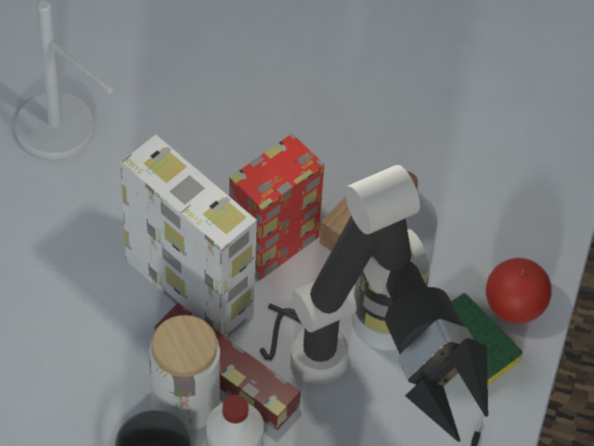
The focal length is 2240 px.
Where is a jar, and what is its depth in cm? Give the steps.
Pixel: (185, 370)
Edge pixels: (150, 373), (219, 373)
Apparent size = 219 - 150 = 69 px
Real size ≈ 8.1 cm
Distance from the camera = focal length * real size / apparent size = 2240 * 8.1 / 69 = 263.0 cm
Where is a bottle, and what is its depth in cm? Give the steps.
Pixel: (235, 424)
Edge pixels: (207, 420), (262, 420)
Apparent size = 262 - 207 = 55 px
Real size ≈ 6.3 cm
Distance from the camera = focal length * real size / apparent size = 2240 * 6.3 / 55 = 256.6 cm
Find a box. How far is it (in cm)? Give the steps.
Pixel: (188, 236)
Edge pixels: (122, 182), (254, 294)
Apparent size = sqrt((254 - 122)^2 + (294 - 182)^2) = 173 px
Real size ≈ 21.5 cm
Distance from the camera = focal length * real size / apparent size = 2240 * 21.5 / 173 = 278.4 cm
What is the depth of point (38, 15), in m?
2.744
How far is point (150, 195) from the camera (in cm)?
265.6
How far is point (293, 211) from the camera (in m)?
2.766
